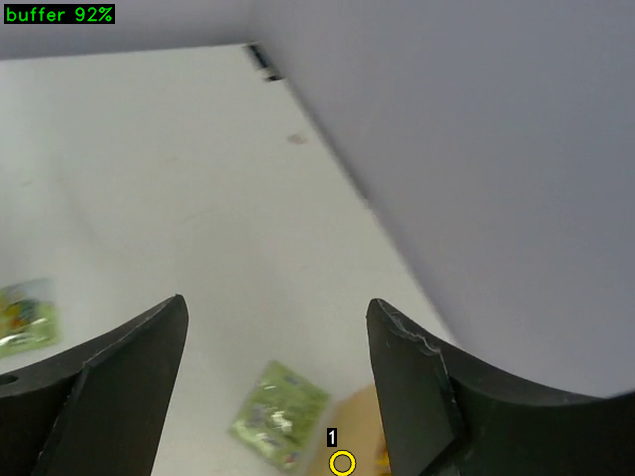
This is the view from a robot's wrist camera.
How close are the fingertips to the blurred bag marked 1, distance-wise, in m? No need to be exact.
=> 0.33 meters.
